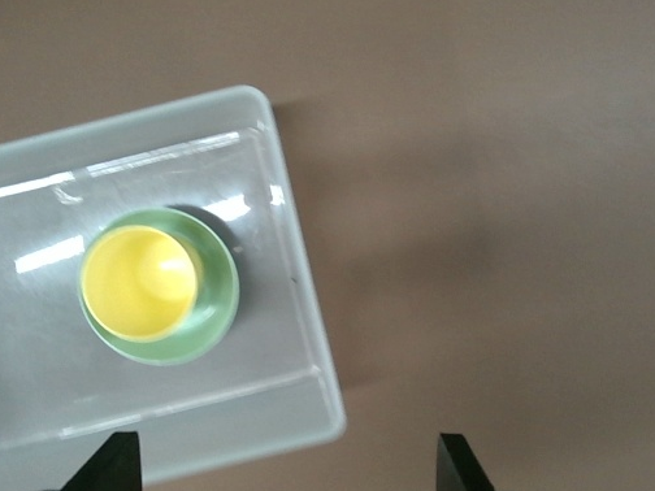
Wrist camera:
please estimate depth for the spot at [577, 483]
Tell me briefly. I'd say 18.2 inches.
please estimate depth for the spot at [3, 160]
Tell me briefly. I'd say 12.9 inches.
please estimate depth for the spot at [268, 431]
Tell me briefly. I'd say 14.2 inches.
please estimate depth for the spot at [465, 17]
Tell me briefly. I'd say 16.5 inches.
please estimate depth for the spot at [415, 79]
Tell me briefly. I'd say 16.5 inches.
